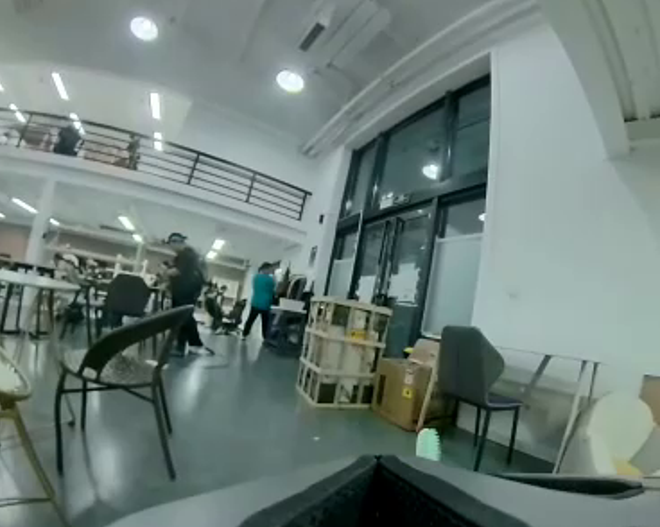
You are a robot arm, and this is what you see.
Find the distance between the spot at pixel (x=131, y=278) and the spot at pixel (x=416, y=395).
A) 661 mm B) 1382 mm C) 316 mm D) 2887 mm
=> D
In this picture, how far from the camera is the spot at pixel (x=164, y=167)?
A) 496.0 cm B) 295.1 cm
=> A
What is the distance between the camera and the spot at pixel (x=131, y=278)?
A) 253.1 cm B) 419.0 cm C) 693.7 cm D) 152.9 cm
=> A
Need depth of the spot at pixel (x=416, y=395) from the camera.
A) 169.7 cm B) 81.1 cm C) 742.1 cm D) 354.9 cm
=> A
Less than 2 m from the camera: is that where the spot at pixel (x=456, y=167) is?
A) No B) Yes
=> A
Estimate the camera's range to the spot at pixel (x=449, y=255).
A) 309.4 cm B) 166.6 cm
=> A
